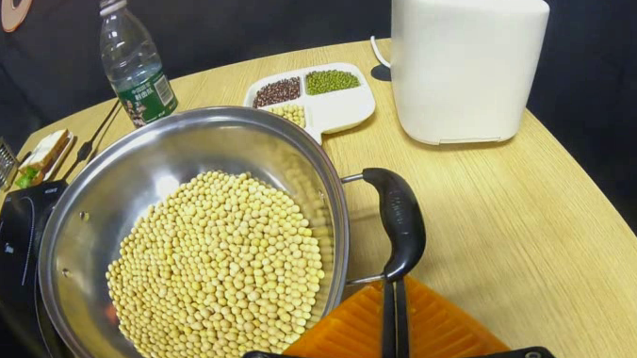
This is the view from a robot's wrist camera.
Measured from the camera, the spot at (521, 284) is 156 mm away.
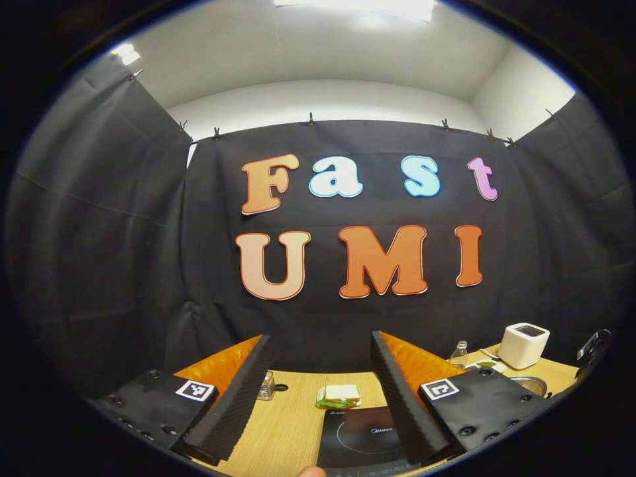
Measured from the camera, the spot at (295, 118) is 1100 mm away.
